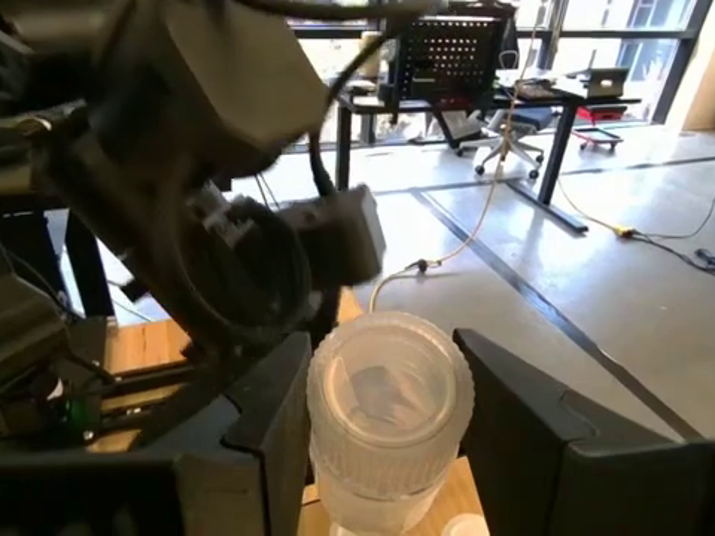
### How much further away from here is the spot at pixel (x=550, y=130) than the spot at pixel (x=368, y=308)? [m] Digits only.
1.76

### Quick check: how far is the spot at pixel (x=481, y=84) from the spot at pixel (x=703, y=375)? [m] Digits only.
1.49

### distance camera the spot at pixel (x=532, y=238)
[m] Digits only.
2.74

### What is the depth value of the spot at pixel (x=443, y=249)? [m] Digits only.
2.59

